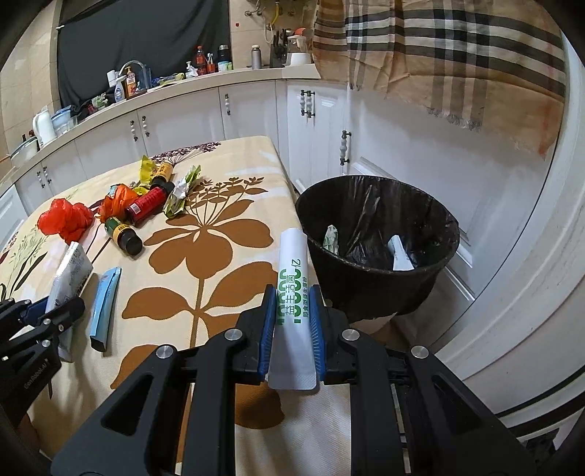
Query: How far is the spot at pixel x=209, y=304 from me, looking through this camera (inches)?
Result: Estimated at 5.6 in.
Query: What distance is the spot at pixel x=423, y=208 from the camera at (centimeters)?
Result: It's roughly 39.5 cm from the lens.
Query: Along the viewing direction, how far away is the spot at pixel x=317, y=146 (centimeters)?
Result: I'd say 89.8 cm.
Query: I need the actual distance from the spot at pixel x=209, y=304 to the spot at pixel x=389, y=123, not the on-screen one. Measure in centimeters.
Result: Approximately 55.2 cm.
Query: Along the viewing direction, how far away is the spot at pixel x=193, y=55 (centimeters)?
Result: Its depth is about 112.8 cm.
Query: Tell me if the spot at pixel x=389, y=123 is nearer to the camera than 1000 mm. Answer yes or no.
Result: Yes.
